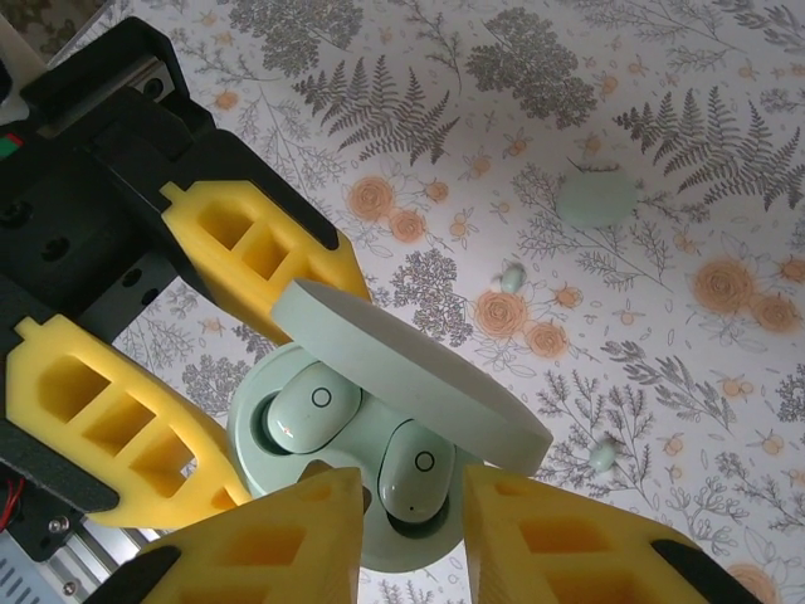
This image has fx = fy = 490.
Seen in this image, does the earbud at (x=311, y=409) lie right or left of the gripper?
left
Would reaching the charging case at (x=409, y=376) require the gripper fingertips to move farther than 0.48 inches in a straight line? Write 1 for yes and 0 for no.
1
